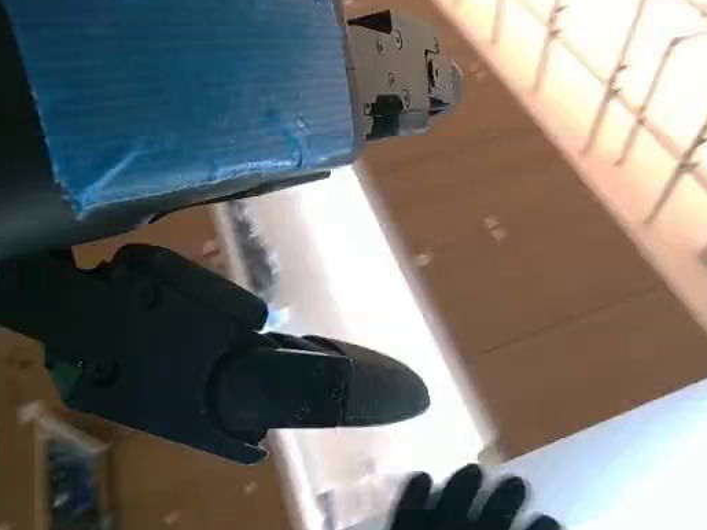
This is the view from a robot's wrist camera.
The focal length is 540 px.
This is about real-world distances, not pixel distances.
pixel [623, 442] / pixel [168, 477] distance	138 centimetres.
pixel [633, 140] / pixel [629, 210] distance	41 centimetres.
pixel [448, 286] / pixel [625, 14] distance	171 centimetres.
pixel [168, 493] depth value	169 centimetres.
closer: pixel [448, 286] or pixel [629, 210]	Pixel [448, 286].
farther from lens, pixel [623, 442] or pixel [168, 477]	Pixel [168, 477].
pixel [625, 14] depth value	257 centimetres.
